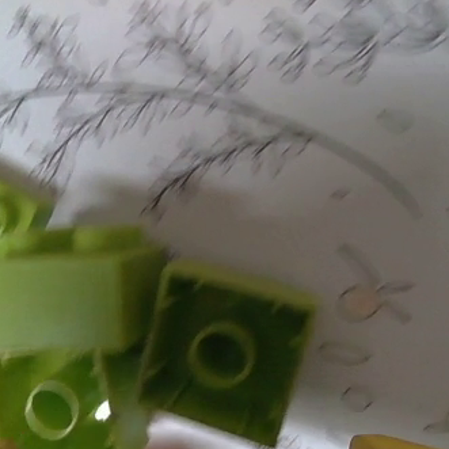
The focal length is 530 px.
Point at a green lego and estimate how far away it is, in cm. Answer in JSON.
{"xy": [229, 335], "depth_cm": 11.2}
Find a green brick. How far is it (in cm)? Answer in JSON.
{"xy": [72, 415], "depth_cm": 12.3}
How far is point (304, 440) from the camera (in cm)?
12.9
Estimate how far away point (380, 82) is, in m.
0.12
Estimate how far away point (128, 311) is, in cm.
10.8
